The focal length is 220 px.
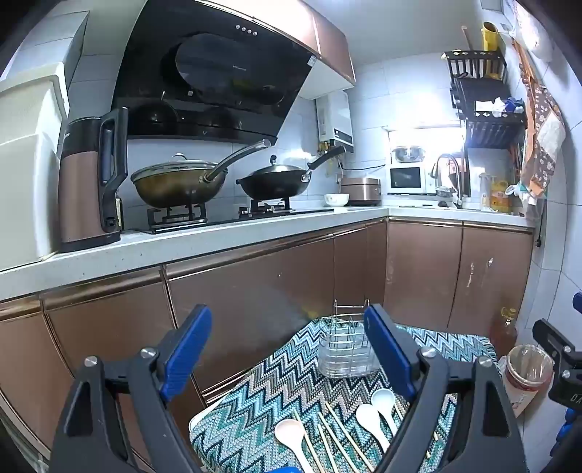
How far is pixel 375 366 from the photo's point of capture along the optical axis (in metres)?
0.428

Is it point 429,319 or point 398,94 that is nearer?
point 429,319

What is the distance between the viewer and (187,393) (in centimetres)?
39.8

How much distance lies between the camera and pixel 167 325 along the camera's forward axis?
36.7cm

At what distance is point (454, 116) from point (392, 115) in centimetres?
54.0

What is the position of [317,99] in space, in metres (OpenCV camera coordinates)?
(0.228, -1.131, 1.466)

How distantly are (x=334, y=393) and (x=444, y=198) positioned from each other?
1550 millimetres

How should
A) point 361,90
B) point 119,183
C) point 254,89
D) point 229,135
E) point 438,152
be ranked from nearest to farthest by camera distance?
point 119,183 → point 254,89 → point 229,135 → point 438,152 → point 361,90

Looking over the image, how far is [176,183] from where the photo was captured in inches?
21.40

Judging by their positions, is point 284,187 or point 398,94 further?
point 398,94

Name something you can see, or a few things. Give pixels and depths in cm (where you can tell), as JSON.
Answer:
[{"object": "pinkish spoon", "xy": [291, 437], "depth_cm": 27.5}, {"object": "kettle", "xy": [91, 182]}, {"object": "wire utensil holder", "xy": [344, 349]}, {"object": "lined bin", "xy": [527, 375]}]

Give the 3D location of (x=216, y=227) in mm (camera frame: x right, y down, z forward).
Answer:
(-147, -35, 440)

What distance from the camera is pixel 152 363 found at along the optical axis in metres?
0.068

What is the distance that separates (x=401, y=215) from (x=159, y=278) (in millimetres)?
1181

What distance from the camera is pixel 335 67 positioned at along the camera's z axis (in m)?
0.990

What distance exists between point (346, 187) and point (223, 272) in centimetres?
138.4

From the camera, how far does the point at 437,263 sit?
102.0 cm

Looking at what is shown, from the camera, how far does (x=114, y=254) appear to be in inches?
11.35
